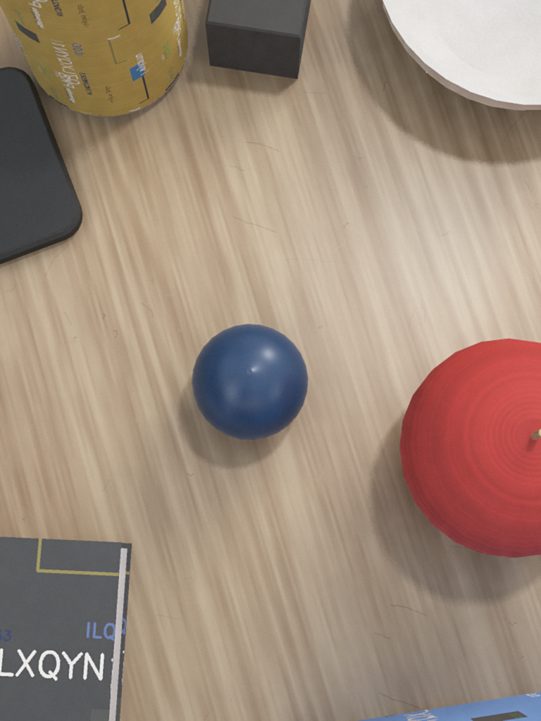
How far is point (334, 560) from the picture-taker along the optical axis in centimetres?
40.0

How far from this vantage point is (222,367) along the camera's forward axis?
372 millimetres

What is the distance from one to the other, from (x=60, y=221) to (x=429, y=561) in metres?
0.194

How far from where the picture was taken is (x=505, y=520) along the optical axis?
1.126 feet

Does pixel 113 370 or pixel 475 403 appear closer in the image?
pixel 475 403

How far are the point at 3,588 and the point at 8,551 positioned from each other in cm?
1.3

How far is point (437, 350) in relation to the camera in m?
0.415

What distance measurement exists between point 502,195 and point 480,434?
0.127 metres

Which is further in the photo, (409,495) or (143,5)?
(409,495)

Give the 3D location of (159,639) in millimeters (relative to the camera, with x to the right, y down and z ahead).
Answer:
(-41, 104, 395)

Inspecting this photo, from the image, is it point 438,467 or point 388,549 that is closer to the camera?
point 438,467

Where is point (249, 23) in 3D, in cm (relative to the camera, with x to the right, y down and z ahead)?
(-0.8, -12.7, 40.0)

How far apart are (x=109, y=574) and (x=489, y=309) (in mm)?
178

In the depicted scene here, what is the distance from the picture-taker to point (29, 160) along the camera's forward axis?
420 mm

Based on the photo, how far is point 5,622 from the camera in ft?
1.200

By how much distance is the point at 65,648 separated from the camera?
36.4 centimetres

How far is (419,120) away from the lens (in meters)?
0.433
